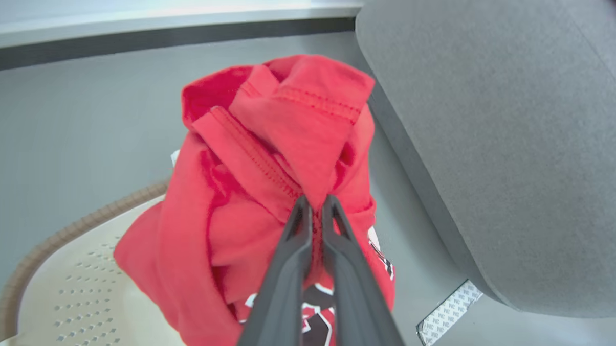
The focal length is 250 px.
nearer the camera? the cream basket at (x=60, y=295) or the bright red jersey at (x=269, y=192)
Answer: The bright red jersey, by the look of it.
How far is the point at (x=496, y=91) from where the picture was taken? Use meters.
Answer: That's 0.271 m.
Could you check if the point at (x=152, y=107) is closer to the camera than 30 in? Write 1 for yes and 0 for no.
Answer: 1
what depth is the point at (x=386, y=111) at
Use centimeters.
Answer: Close to 42.5 cm.
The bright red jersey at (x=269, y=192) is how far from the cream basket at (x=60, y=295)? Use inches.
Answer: About 9.6 in.
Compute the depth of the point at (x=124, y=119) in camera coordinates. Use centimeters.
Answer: It's roughly 37.6 cm from the lens.
